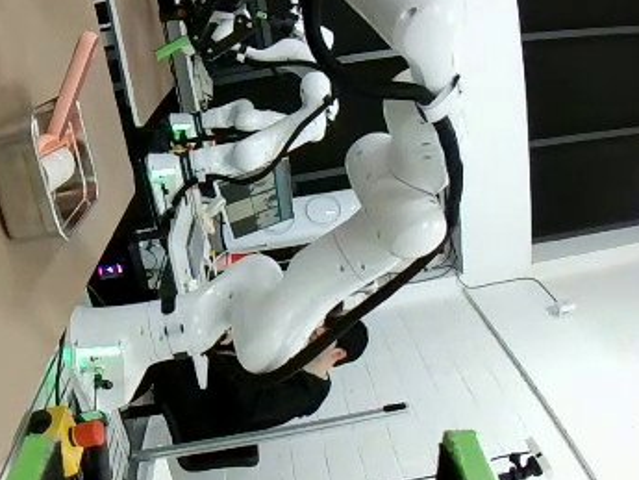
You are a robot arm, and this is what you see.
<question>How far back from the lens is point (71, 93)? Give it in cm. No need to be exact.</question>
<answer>About 61 centimetres from the camera.</answer>
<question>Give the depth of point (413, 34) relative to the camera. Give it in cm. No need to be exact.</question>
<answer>Roughly 65 centimetres.</answer>
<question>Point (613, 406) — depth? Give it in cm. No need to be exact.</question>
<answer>Roughly 347 centimetres from the viewpoint.</answer>
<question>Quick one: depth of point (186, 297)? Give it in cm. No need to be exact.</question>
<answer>Estimated at 114 centimetres.</answer>
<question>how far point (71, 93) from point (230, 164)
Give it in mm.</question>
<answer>Approximately 1688 millimetres.</answer>
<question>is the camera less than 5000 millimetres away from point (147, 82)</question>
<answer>Yes</answer>
